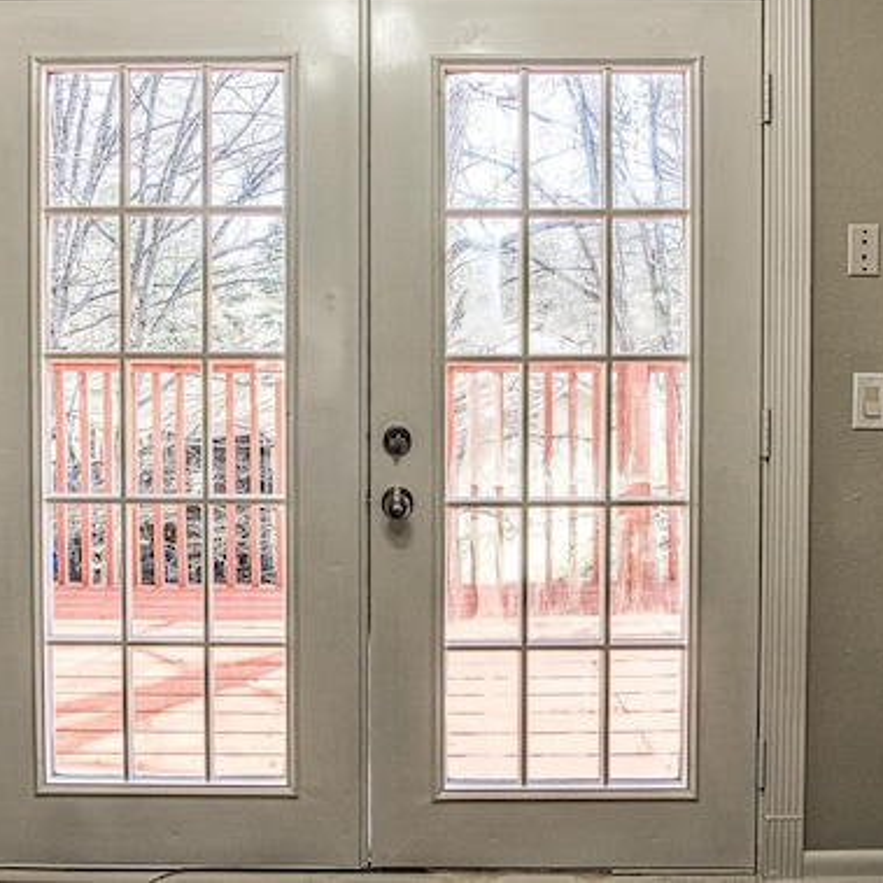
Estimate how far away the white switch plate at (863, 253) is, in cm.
209.8
